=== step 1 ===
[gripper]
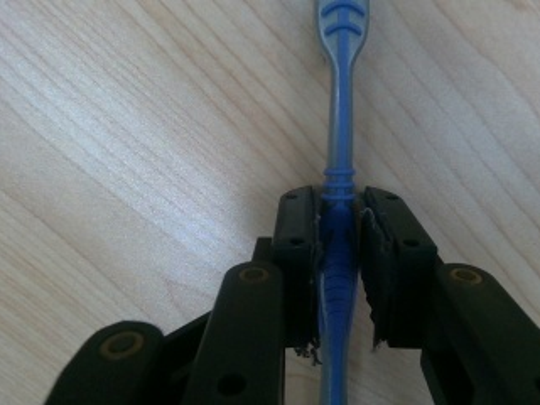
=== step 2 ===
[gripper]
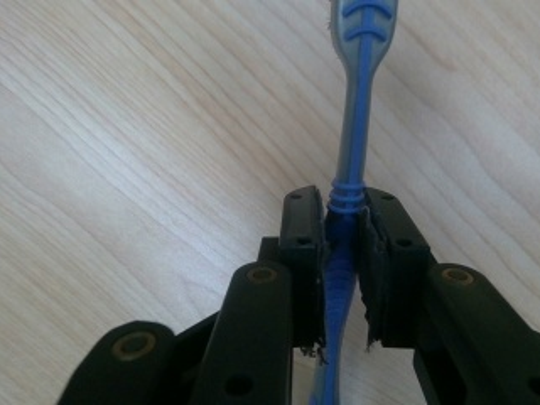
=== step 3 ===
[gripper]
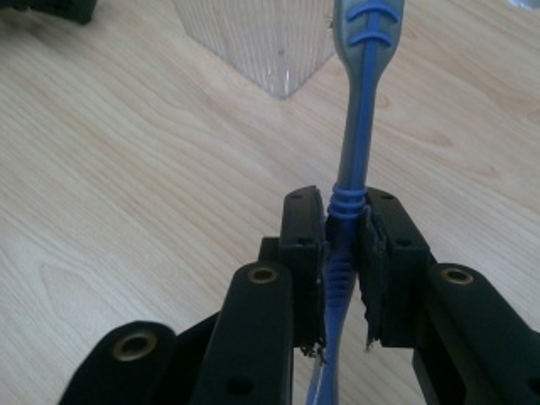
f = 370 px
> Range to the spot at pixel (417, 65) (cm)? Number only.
25.9
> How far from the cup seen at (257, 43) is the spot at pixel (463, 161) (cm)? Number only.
15.1
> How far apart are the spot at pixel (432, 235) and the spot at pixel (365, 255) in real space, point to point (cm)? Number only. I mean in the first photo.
3.5
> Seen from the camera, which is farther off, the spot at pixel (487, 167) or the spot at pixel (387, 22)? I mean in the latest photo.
spot at pixel (487, 167)
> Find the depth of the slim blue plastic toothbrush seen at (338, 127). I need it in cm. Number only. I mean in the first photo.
8.0
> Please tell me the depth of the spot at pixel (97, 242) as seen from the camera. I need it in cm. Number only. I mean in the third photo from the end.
11.3
